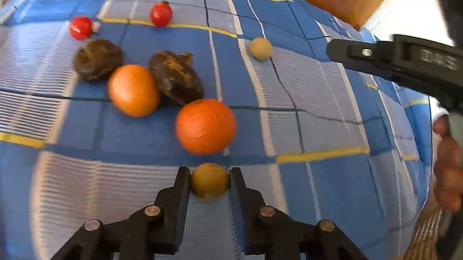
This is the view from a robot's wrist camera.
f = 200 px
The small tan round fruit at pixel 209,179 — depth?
Roughly 10.8 cm from the viewpoint.
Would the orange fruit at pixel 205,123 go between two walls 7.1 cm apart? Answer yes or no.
yes
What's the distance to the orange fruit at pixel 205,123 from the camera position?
I'd estimate 12.4 cm.
